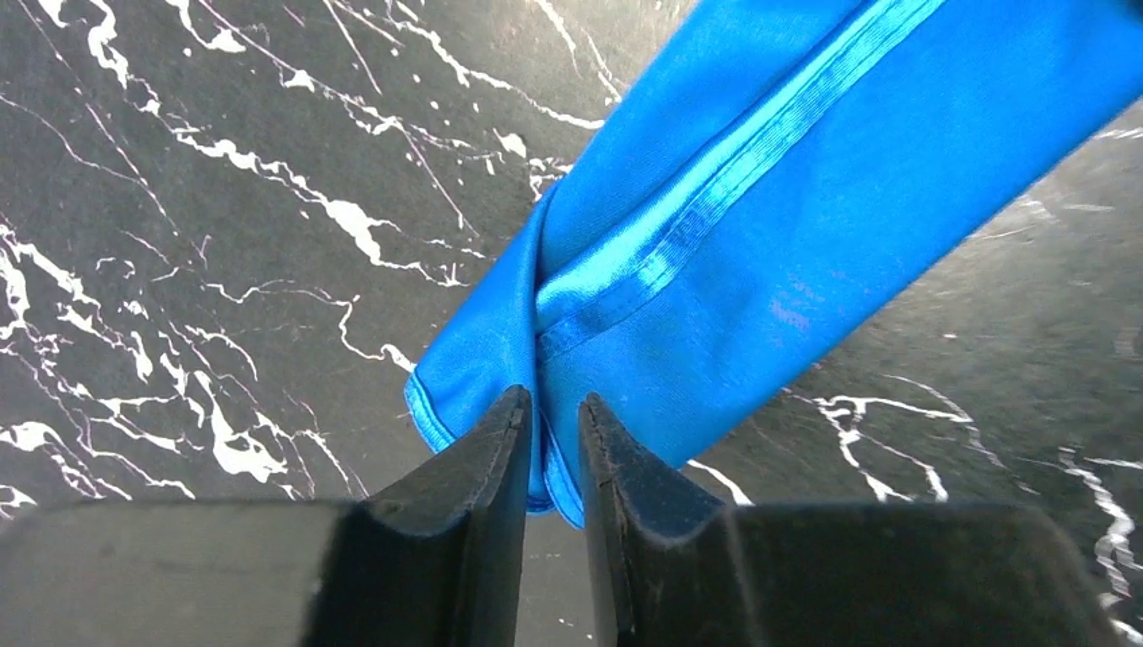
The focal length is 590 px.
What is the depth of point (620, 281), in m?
0.163
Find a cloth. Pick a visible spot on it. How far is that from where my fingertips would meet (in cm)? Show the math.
Where the fingertips would meet: at (551, 398), depth ~ 14.9 cm
Cloth: at (830, 128), depth ~ 14.6 cm
Ahead = object depth - fingertip depth = 14.6 - 14.9 = -0.3 cm
Right of the fingertips ~ 7.0 cm
Down from the fingertips ~ -6.8 cm
Total distance = sqrt(ahead**2 + right**2 + down**2) = sqrt((-0.3)**2 + 7.0**2 + (-6.8)**2) = 9.8 cm
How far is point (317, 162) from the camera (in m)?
0.211
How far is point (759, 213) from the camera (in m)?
0.153
